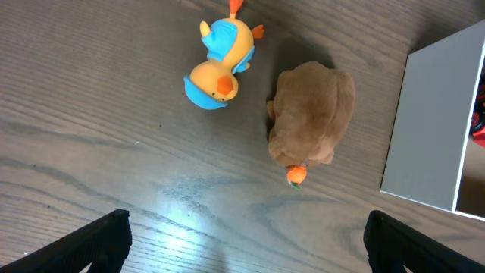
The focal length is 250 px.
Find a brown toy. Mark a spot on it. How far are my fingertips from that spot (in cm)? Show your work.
Where the fingertips would meet: pixel (242, 224), depth ≈ 9.5 cm
Brown toy: pixel (311, 108), depth ≈ 22.4 cm
Forward = object depth − fingertip depth = 22.4 − 9.5 = 12.9 cm
Right of the fingertips ≈ 6.1 cm
Down from the fingertips ≈ -5.9 cm
Distance = √(forward² + right² + down²) = √(12.9² + 6.1² + (-5.9)²) = 15.4 cm
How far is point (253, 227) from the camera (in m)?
0.298
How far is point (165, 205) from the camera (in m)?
0.288
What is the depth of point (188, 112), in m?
0.294
